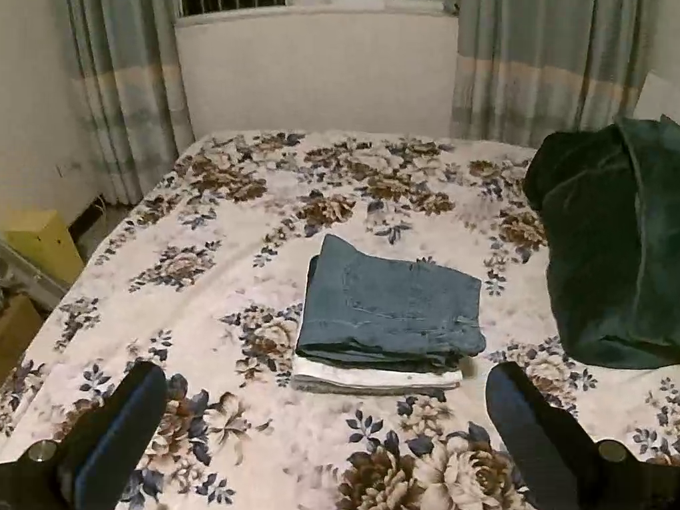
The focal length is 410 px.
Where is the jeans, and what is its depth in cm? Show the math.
Position in the image: (391, 308)
Endpoints: (306, 295), (477, 323)
Size in pixels = sqrt((477 - 306)^2 + (323 - 295)^2) = 173 px
Real size ≈ 30.5 cm
Depth = focal length * real size / size in pixels = 410 * 30.5 / 173 = 72.3 cm
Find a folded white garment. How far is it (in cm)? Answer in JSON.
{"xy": [378, 378], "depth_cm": 66.4}
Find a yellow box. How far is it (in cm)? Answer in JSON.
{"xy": [44, 241], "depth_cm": 147.8}
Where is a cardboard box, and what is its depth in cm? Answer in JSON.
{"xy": [1, 341], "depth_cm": 114.9}
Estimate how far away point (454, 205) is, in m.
1.165
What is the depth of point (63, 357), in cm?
80.1
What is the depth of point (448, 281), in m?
0.763
